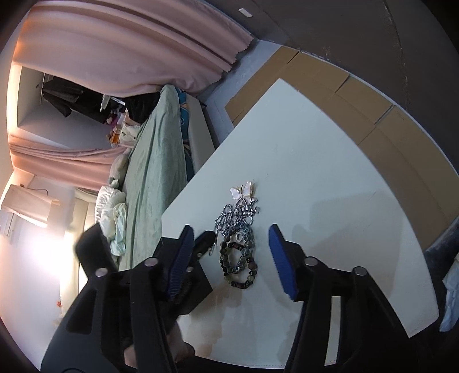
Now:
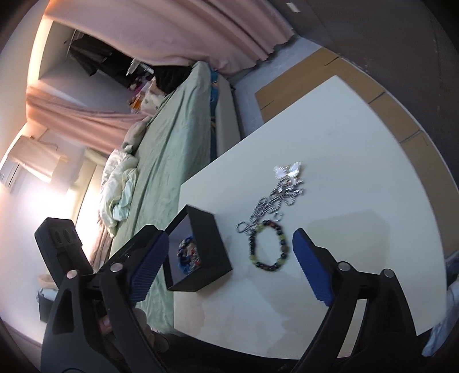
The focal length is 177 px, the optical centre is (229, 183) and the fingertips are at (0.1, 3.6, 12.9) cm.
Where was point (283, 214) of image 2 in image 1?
[244, 234]
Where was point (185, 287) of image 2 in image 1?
[182, 310]
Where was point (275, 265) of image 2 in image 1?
[247, 282]
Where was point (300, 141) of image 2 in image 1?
[250, 159]
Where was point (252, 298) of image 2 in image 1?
[234, 315]
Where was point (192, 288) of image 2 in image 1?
[187, 311]
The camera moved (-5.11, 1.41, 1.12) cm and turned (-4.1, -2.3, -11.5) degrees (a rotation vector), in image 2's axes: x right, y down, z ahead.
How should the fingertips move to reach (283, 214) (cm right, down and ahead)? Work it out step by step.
Match in image 1: (244, 234)
Lens distortion: small
Without the rotation = (244, 234) rotated by (4.1, 2.3, 11.5) degrees = (242, 223)
Disparity in x = 242 - 283 = -41 px
Pixels from centre = 242 - 229 = 13 px
Depth = (focal length * move right - pixels from centre * move ahead) / disparity = (177 * (-5.11) - 13 * 1.12) / (-41) = (-904.47 - 14.56) / (-41) = -919.03 / (-41) = 22.4 cm
Right of the camera: about 7.1 cm
Down from the camera: about 4.1 cm
From the fingertips = (right, down, depth) - fingertips = (7.1, 4.1, 22.4) - (0.1, 3.6, 12.9) = (7.0, 0.5, 9.5) cm
Between the fingers? no
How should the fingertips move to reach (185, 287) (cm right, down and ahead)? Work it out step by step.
Match in image 1: (182, 310)
Lens distortion: too large to triangulate
Depth: about 24.4 cm
Right of the camera: about -7.2 cm
Down from the camera: about 16.9 cm
From the fingertips = (right, down, depth) - fingertips = (-7.2, 16.9, 24.4) - (0.1, 3.6, 12.9) = (-7.3, 13.3, 11.5) cm
Between the fingers? no
